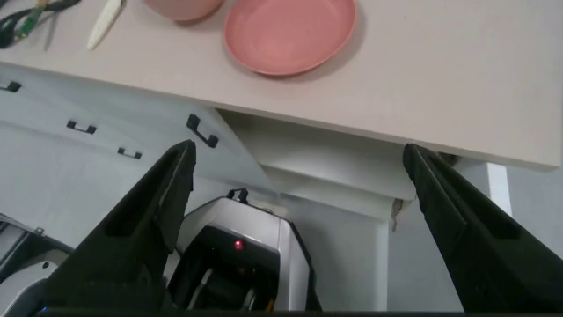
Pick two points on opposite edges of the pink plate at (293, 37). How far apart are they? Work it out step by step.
True span ≈ 16.3 cm
Endpoints: (225, 37), (348, 37)
Apparent span = 348 − 225 = 123 px
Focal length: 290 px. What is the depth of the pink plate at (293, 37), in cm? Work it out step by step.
Depth = focal length × true span / apparent span = 290 × 16.3 / 123 = 38.4 cm
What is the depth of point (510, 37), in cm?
34.4
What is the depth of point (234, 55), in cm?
37.7
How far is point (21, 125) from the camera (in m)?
1.454
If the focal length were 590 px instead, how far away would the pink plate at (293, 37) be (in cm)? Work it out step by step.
Depth = focal length × true span / apparent span = 590 × 16.3 / 123 = 78.2 cm
